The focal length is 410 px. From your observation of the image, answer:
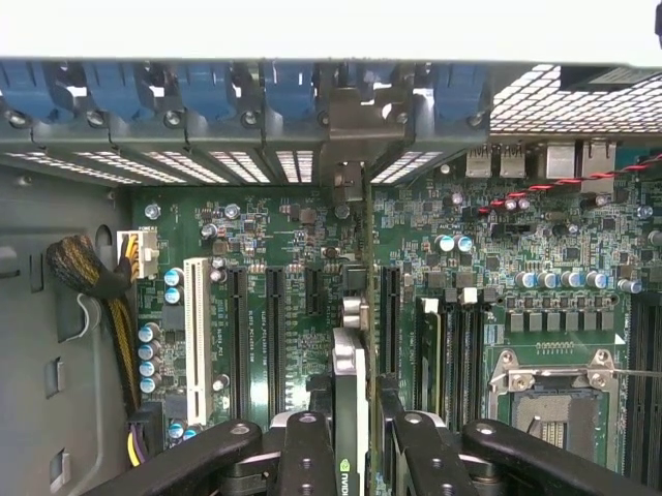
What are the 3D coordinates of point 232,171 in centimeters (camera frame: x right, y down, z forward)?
(-4.0, -3.4, 16.6)

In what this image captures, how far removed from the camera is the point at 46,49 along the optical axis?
0.07 m

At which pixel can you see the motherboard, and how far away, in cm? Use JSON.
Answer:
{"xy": [278, 238], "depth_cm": 22.0}

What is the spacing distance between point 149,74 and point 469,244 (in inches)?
6.86

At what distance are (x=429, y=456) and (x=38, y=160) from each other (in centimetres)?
14.4

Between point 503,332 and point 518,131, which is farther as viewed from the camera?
point 503,332

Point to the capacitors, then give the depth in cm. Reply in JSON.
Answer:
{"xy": [447, 243], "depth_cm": 21.8}

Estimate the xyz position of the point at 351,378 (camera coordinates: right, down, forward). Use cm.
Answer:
(0.7, 4.4, 14.4)

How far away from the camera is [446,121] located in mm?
110

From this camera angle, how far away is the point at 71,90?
102 mm

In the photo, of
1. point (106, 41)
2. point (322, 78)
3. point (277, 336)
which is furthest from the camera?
point (277, 336)

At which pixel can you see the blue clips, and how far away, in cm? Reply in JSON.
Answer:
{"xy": [290, 87], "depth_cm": 9.6}

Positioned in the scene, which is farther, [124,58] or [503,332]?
[503,332]

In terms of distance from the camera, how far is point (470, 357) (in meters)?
0.23

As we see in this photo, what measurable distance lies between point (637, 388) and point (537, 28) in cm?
24.4

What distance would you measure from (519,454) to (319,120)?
0.10m

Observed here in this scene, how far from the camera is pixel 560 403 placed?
0.751ft

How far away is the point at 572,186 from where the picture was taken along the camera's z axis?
0.654ft

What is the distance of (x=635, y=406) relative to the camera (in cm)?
23.2

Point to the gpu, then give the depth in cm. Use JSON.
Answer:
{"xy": [350, 389], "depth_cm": 14.4}

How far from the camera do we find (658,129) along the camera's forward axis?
6.99 inches
